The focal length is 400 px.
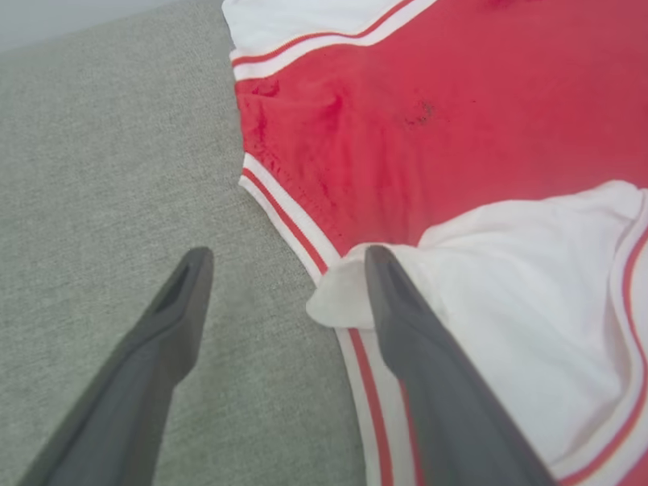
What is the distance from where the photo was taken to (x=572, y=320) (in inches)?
5.43

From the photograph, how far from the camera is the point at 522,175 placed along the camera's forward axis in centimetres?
18.5

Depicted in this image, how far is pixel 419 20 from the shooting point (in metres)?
0.242

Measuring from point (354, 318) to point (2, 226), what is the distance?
173 mm

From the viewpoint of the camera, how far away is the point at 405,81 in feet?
0.717

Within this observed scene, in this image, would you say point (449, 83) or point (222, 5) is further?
point (222, 5)

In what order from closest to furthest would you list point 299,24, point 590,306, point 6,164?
point 590,306 < point 6,164 < point 299,24

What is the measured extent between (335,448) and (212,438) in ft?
0.139

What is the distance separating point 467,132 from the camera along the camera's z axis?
19.8 centimetres

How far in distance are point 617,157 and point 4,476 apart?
287 millimetres

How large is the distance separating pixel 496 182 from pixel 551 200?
31 mm

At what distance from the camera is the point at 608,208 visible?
5.94 inches

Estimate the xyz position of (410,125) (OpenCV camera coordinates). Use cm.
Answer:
(4.4, -6.0, 20.1)

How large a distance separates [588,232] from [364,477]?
118mm

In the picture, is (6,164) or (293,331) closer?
(293,331)

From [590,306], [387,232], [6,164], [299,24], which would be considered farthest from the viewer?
[299,24]

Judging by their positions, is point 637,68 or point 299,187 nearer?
point 299,187

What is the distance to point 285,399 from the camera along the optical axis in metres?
0.142

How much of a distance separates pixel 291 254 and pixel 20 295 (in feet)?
0.386

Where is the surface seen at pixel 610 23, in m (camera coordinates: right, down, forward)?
(0.181, -0.139, 0.244)

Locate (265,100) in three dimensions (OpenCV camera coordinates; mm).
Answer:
(-30, -72, 196)

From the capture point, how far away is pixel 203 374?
145 millimetres

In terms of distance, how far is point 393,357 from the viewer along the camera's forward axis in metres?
0.085
